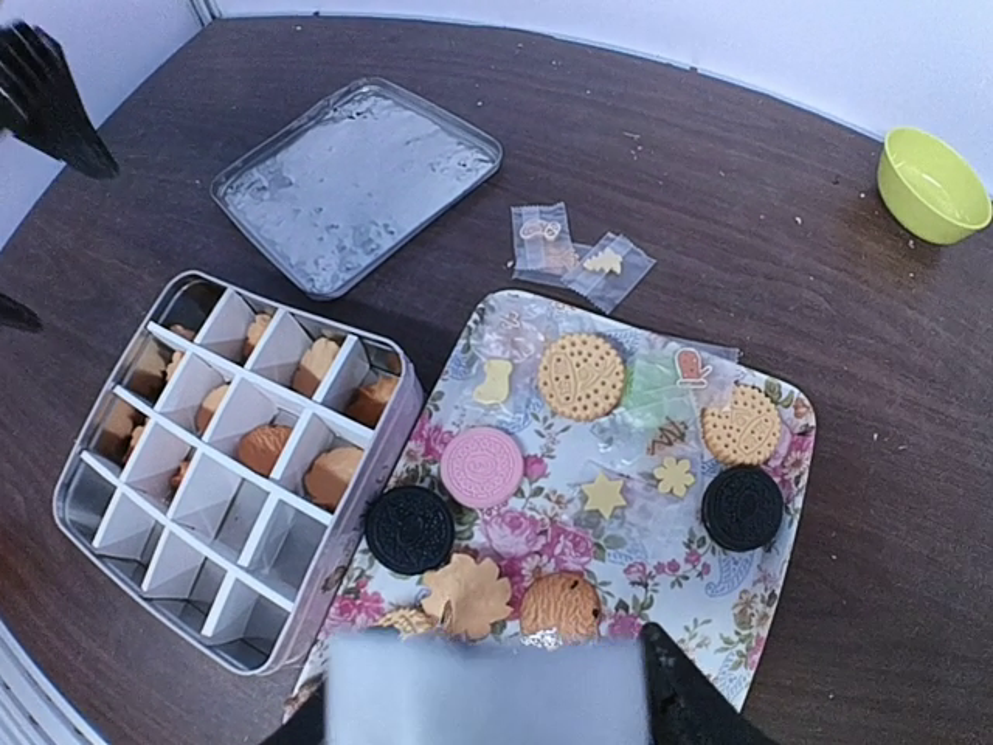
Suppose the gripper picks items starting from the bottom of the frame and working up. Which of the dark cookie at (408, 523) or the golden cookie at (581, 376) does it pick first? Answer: The dark cookie.
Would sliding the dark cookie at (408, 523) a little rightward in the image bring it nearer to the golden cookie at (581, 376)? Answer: Yes.
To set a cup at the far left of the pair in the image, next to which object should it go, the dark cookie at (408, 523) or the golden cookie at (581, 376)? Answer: The dark cookie.
